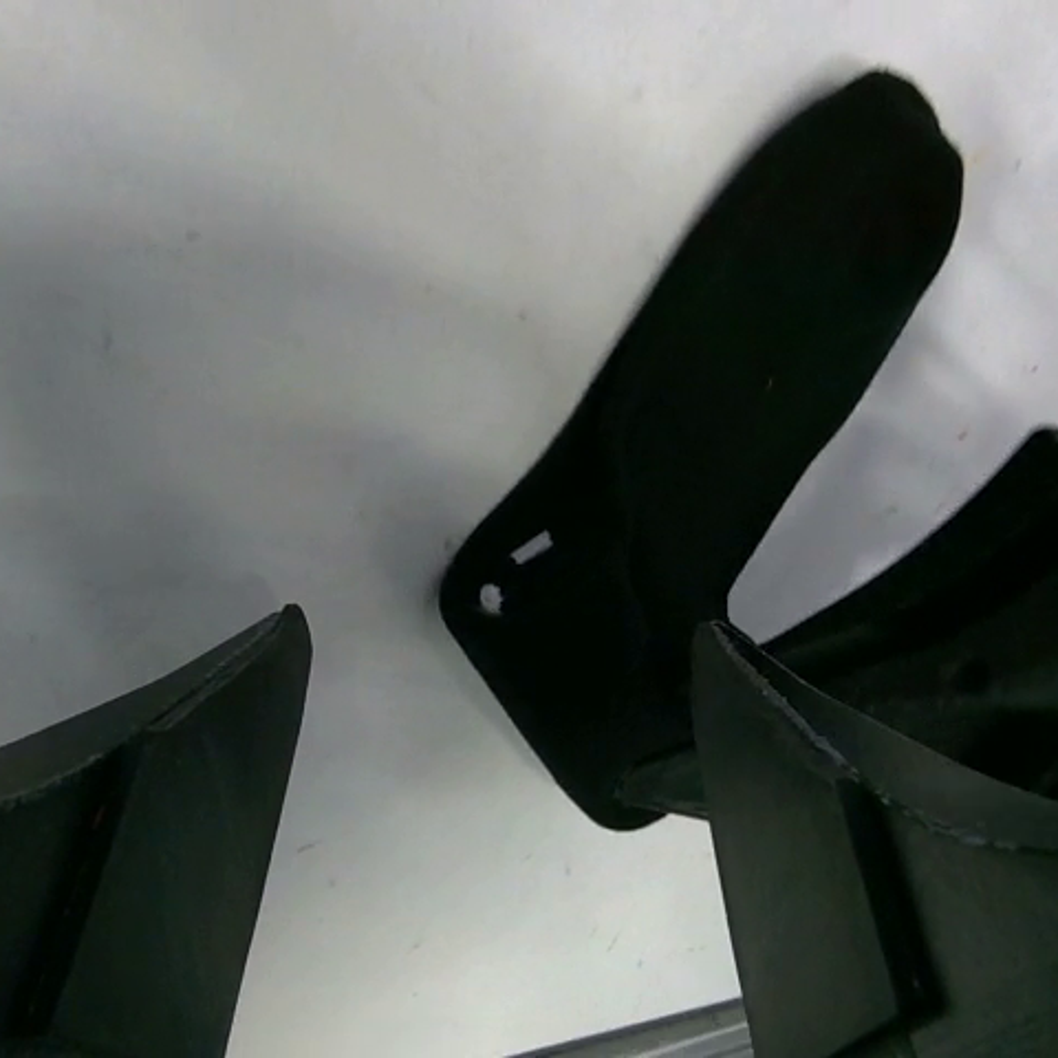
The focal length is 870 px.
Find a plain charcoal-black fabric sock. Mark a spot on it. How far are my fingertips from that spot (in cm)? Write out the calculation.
Where the fingertips would meet: pixel (497, 637), depth: about 14.9 cm
Plain charcoal-black fabric sock: pixel (576, 594), depth: about 20.9 cm
Forward = object depth - fingertip depth = 20.9 - 14.9 = 6.0 cm
Right of the fingertips: about 1.7 cm
Down from the fingertips: about -0.3 cm
Straight-line distance = sqrt(forward^2 + right^2 + down^2) = sqrt(6.0^2 + 1.7^2 + (-0.3)^2) = 6.2 cm
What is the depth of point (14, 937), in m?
0.066
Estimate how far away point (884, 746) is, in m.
0.090
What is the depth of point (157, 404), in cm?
14.1
